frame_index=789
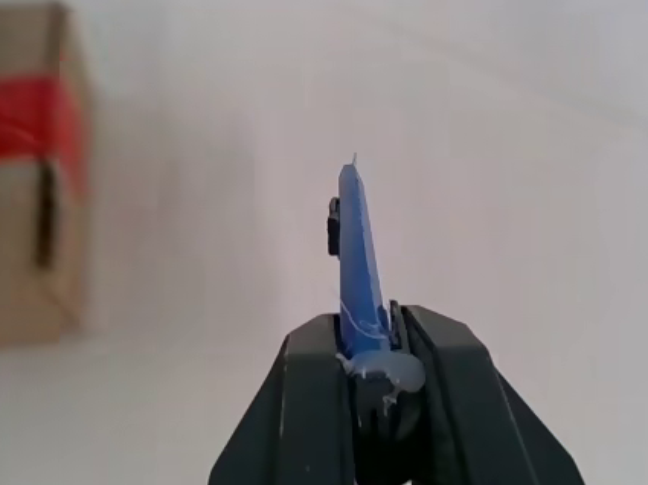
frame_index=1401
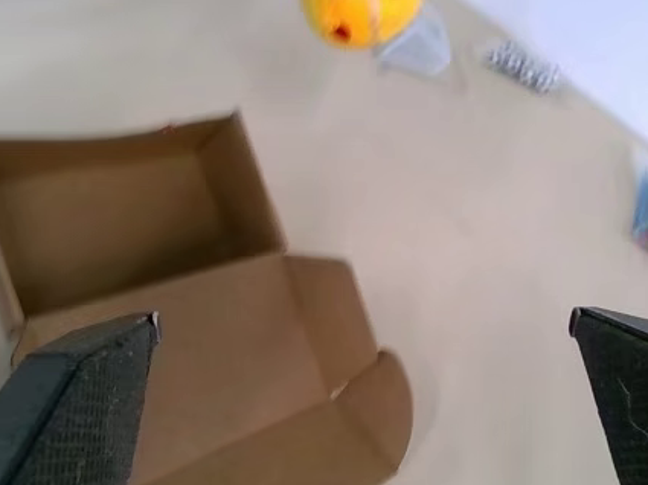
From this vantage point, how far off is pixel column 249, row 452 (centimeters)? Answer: 29.6 centimetres.
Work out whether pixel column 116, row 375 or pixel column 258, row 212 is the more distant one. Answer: Pixel column 258, row 212.
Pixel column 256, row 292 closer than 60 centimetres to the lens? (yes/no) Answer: Yes.
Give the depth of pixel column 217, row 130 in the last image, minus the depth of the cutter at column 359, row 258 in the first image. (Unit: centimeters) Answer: 27.8 centimetres.
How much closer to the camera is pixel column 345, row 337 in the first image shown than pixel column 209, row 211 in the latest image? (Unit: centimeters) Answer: 30.7 centimetres.
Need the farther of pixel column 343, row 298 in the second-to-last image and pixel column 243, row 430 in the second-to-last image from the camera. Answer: Pixel column 343, row 298 in the second-to-last image.
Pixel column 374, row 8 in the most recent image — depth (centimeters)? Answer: 29.3 centimetres.
